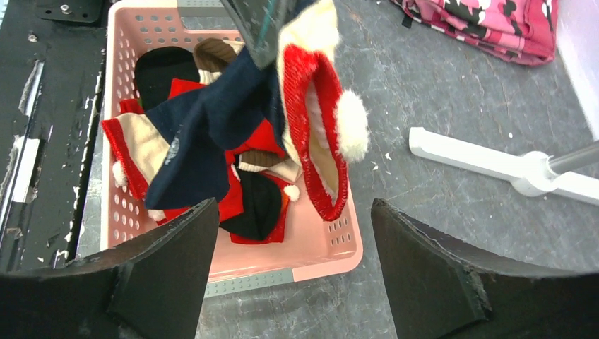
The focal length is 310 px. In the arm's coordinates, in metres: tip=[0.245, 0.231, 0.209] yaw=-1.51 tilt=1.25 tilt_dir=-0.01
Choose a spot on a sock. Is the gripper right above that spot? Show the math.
Sock: at (165, 63)
Where the gripper would land: (294, 204)
Offset right in the image: about -0.121 m
Offset up in the image: about 0.203 m
Image right, in the arm's axes = (cos(yaw), sin(yaw)) = (cos(-1.51), sin(-1.51)) = (0.061, -0.998)
Image up, in the arm's axes = (-sin(yaw), cos(yaw)) = (0.998, 0.061)
Move = offset right * image right + offset up * image up = -0.121 * (0.061, -0.998) + 0.203 * (0.998, 0.061) = (0.195, 0.133) m
Target = tip + move = (0.245, 0.231) + (0.195, 0.133) = (0.440, 0.364) m
Length of the move = sqrt(0.195^2 + 0.133^2) = 0.236 m
Lined up (within 0.02 m)? 0.236 >= 0.02, so no
